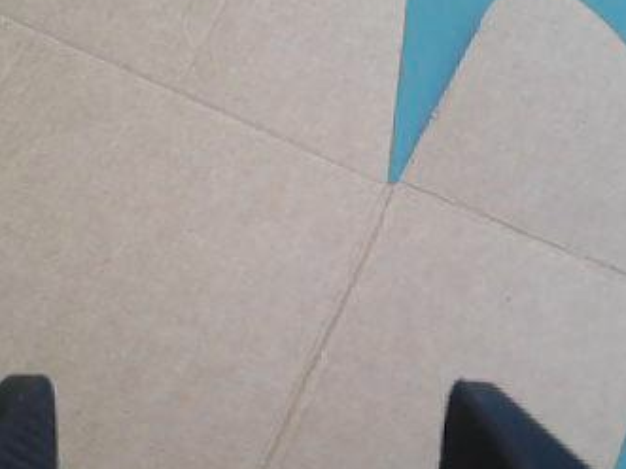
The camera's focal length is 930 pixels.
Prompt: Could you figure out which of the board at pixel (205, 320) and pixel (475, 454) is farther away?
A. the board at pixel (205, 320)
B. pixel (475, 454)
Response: A

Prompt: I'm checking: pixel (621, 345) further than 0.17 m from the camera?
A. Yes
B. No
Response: A

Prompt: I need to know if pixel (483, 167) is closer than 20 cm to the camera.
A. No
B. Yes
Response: A

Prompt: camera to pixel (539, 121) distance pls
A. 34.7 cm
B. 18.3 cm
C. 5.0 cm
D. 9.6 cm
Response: A

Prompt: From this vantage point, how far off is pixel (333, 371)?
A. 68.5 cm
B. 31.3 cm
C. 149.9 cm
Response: B

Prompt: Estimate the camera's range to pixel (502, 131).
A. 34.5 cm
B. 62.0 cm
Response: A

